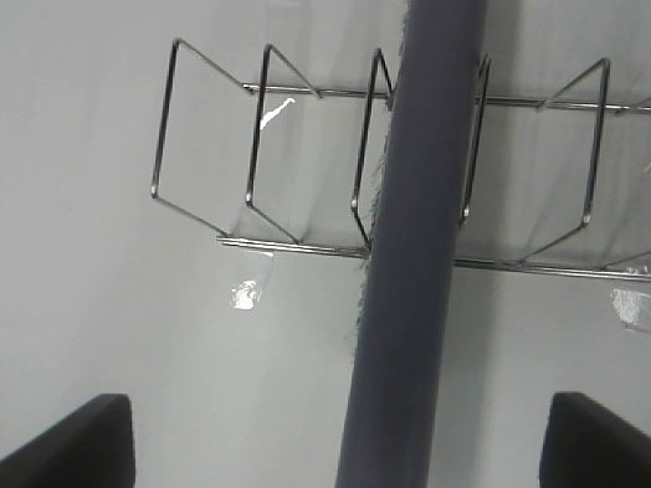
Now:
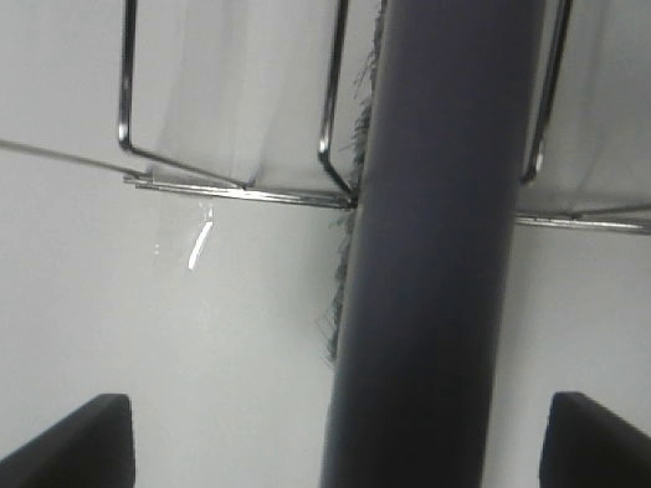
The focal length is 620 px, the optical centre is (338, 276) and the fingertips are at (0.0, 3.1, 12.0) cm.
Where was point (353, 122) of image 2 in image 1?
[370, 201]
